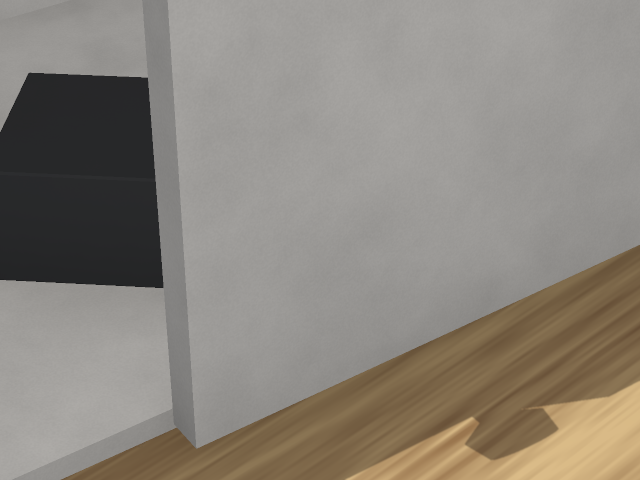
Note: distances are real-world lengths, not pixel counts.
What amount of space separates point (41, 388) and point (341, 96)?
143 mm

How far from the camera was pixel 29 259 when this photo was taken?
1.778 ft

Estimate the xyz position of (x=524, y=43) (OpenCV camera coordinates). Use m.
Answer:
(0.064, -0.062, 0.484)

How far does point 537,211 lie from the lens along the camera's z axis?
1.739 ft

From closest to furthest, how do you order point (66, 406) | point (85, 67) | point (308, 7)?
1. point (308, 7)
2. point (66, 406)
3. point (85, 67)

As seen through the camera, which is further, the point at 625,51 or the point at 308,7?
the point at 625,51

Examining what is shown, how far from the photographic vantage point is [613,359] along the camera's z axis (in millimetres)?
527

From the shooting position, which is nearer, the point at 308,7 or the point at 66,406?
the point at 308,7

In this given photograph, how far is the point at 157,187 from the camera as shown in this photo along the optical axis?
44.2 centimetres

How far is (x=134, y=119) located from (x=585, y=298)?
0.570 feet

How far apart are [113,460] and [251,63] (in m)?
0.142

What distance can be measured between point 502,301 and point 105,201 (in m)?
0.143

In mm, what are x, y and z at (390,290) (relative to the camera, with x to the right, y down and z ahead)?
(23, 17, 505)

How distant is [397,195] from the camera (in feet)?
1.588

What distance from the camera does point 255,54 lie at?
422mm

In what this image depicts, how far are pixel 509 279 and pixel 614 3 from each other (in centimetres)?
10.3

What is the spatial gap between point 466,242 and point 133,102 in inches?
5.29

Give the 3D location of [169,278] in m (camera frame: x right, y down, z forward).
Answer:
(-0.045, 0.011, 0.458)

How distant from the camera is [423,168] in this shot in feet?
1.591

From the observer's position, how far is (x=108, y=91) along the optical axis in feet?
1.857

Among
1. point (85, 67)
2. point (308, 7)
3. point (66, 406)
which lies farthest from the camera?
point (85, 67)

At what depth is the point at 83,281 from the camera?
1.790ft
